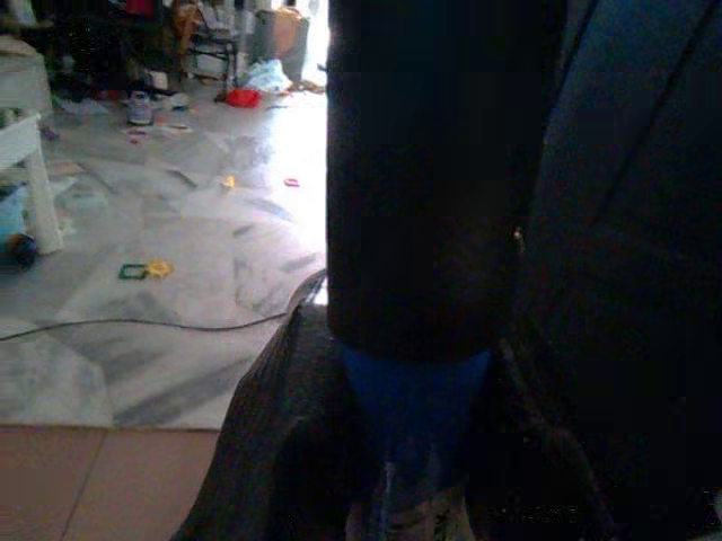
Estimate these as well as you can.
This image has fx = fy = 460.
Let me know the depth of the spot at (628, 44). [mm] Approximately 582 mm
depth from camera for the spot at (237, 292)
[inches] Approximately 55.1 in
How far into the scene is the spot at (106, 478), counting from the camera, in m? Approximately 0.867 m
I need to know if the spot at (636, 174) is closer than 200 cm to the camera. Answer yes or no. Yes
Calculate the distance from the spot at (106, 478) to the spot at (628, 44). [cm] Approximately 110.1 cm
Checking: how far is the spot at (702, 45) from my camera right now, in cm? Approximately 55.7 cm
